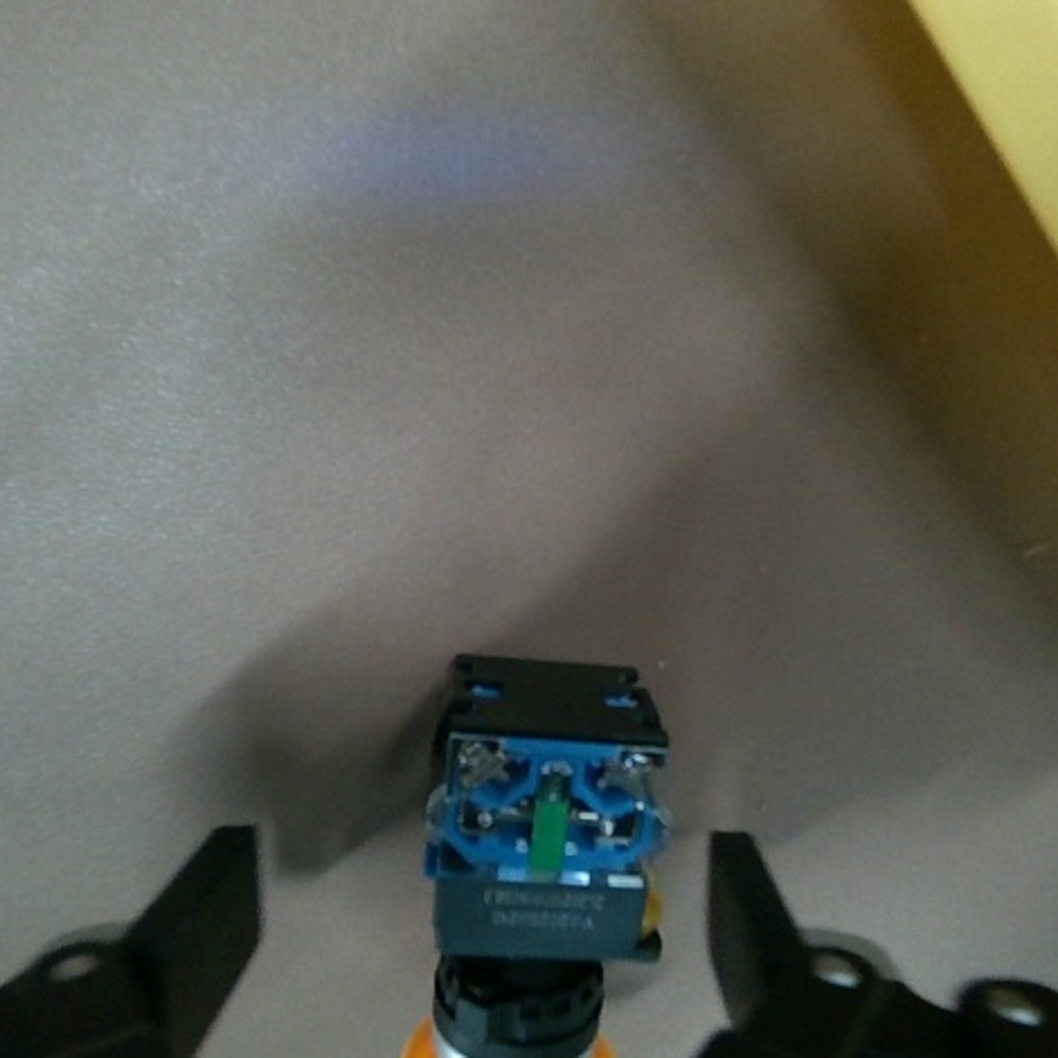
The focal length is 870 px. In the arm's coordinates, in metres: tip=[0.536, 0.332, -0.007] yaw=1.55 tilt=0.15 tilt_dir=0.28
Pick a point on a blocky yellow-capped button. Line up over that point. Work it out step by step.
Blocky yellow-capped button: pixel (545, 845)
Where the gripper would land: (492, 860)
Offset right in the image ≈ 0.010 m
Offset up in the image ≈ 0.023 m
Image right, in the arm's axes = (cos(yaw), sin(yaw)) = (cos(1.55), sin(1.55)) = (0.021, 1.000)
Image up, in the arm's axes = (-sin(yaw), cos(yaw)) = (-1.000, 0.021)
Move = offset right × image right + offset up × image up = 0.010 × (0.021, 1.000) + 0.023 × (-1.000, 0.021) = (-0.023, 0.010) m
Goal = tip + move = (0.536, 0.332) + (-0.023, 0.010) = (0.513, 0.342) m
Length of the move = √((-0.023)² + 0.010²) = 0.025 m
Lined up before moving (within 0.02 m)? 0.025 ≥ 0.02, so no
